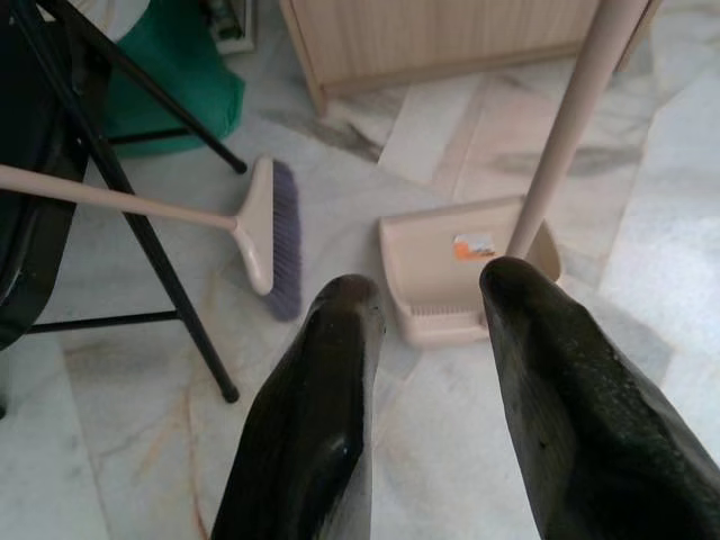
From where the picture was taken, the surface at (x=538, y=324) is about 0.071 m away.
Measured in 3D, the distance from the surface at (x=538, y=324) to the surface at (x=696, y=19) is 1.073 m.
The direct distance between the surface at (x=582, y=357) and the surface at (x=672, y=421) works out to 0.012 m.
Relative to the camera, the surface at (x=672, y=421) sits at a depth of 0.057 m.
